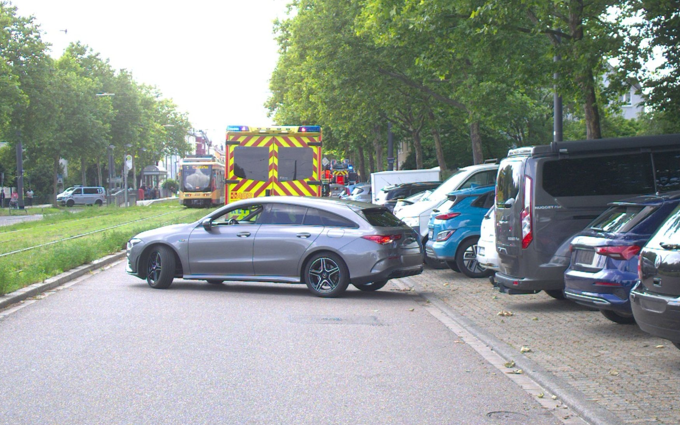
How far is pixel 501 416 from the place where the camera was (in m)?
9.27

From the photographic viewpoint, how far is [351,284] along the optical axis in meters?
19.1

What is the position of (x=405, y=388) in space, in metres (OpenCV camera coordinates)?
(0.52, 1.37, 10.48)

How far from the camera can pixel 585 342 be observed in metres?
13.3

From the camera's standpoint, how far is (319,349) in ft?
42.3

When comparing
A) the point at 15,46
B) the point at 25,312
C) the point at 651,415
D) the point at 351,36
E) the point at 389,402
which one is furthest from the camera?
the point at 15,46

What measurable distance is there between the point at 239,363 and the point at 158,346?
1.34 meters

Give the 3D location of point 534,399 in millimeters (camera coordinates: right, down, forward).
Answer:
(1464, 1399, 10070)

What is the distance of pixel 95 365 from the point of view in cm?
1144

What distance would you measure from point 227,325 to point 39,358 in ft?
11.0

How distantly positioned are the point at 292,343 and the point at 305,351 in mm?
712

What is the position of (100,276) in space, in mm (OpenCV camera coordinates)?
(-4045, 1071, 22521)

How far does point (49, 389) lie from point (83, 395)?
10.1 inches

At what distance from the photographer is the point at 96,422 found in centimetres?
878

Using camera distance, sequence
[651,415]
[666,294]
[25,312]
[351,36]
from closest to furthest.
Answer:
1. [651,415]
2. [666,294]
3. [25,312]
4. [351,36]

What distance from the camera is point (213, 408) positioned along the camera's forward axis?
370 inches

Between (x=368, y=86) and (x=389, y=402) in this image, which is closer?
(x=389, y=402)

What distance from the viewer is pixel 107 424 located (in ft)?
28.5

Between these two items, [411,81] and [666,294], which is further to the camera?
[411,81]

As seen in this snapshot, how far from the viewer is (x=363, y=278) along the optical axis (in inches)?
747

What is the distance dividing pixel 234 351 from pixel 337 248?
257 inches

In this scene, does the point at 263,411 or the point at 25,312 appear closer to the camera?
the point at 263,411

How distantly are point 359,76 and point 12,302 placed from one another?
1667 inches
